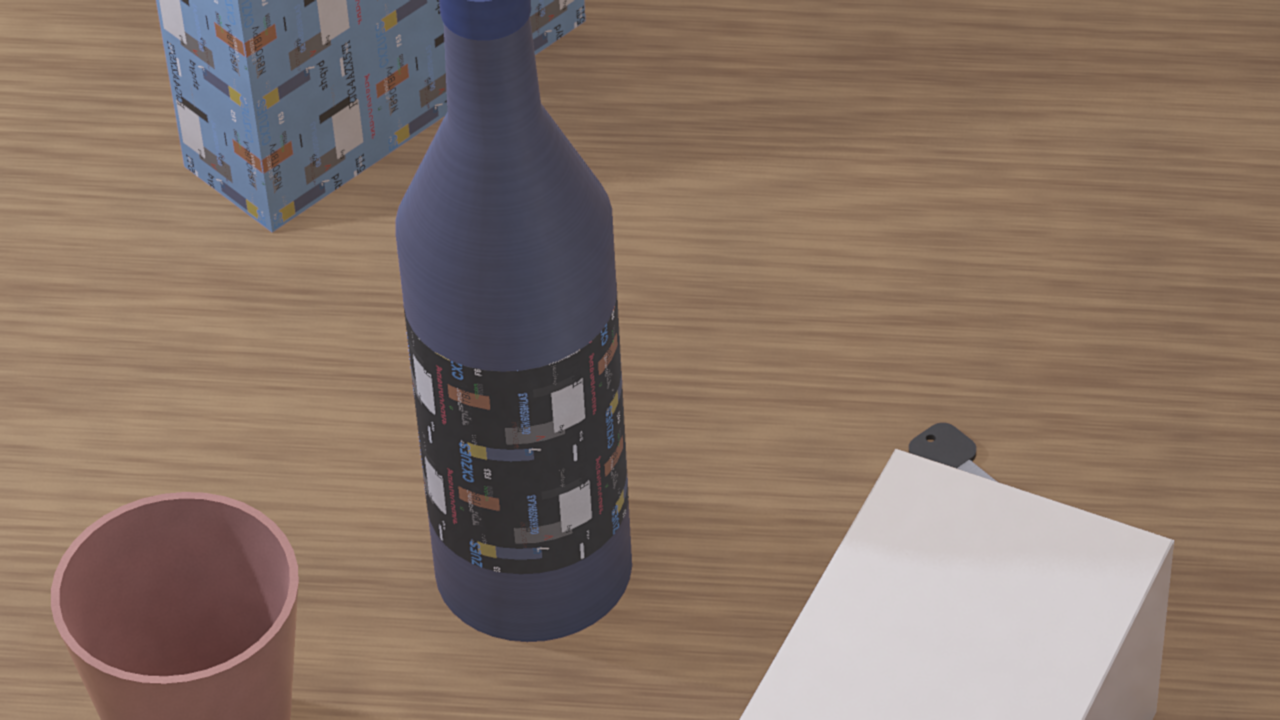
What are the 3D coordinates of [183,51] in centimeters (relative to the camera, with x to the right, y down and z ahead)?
(-18.6, -12.6, 155.9)

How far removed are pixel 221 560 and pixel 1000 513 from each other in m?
0.282

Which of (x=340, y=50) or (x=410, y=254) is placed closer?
(x=410, y=254)

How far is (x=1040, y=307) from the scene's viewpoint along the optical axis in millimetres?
1547

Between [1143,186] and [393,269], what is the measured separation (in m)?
0.314

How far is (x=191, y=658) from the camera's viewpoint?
4.642 ft

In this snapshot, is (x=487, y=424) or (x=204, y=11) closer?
(x=487, y=424)

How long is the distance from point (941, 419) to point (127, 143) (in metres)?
0.379

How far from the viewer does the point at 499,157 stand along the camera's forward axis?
4.203 ft

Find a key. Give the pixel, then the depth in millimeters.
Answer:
(947, 448), 1492 millimeters

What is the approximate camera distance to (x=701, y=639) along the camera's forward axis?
1.436 m

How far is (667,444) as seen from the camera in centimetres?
150.3

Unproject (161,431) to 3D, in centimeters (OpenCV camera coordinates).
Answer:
(-19.0, 2.8, 151.8)

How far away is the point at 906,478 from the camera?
4.448 ft

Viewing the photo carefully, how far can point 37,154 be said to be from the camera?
1.629m

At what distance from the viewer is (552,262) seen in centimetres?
130.1

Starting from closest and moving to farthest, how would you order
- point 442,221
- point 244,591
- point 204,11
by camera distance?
point 442,221 < point 244,591 < point 204,11

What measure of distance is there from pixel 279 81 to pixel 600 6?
7.66 inches
